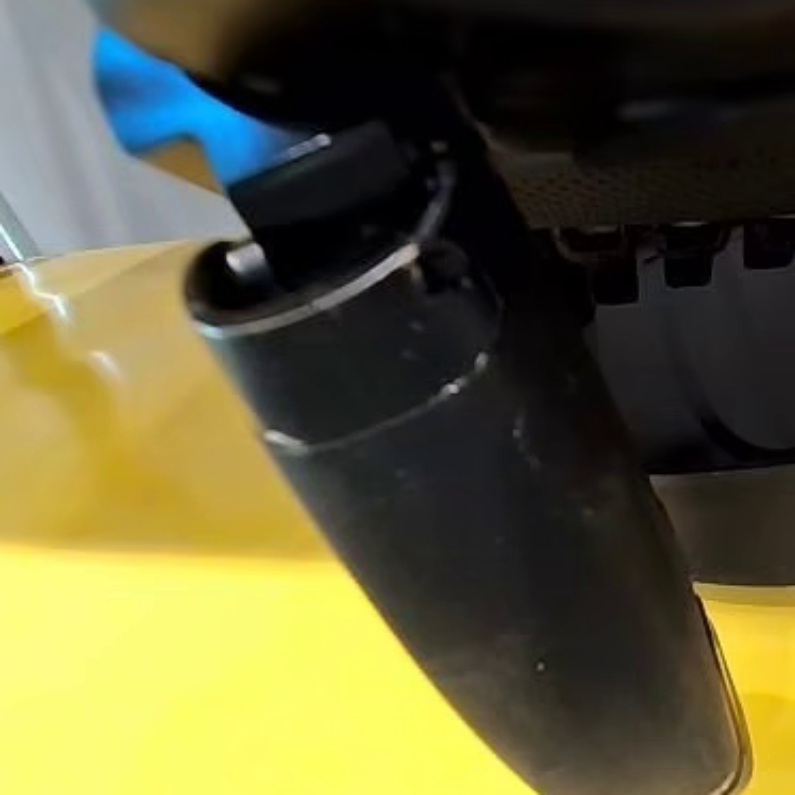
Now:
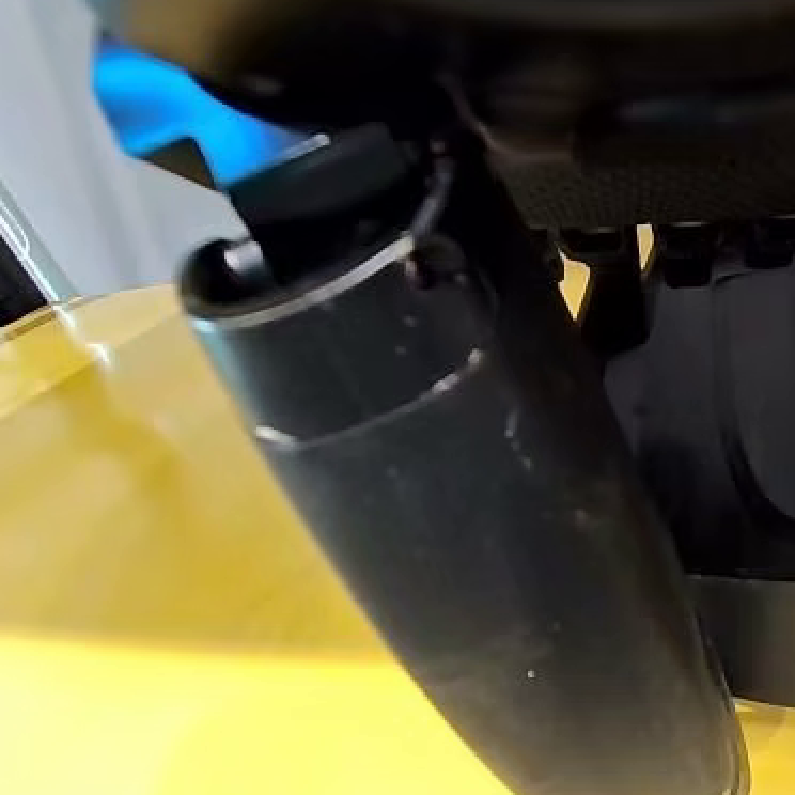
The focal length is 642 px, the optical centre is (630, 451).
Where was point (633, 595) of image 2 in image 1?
on the gripper
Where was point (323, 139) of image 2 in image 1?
on the gripper
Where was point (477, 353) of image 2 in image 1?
on the gripper
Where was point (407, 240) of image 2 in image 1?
on the gripper
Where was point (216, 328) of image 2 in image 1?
on the gripper
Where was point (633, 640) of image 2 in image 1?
on the gripper
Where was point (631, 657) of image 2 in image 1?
on the gripper
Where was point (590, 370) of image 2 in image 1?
on the gripper
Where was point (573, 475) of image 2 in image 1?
on the gripper
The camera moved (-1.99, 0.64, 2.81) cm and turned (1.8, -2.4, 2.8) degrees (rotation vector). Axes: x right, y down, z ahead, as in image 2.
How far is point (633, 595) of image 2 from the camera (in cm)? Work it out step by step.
Same point in image 1: it moves with the camera, so can't triangulate
Estimated depth ≈ 7.1 cm
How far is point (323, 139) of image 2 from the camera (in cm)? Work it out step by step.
Same point in image 1: it moves with the camera, so can't triangulate
Estimated depth ≈ 5.4 cm
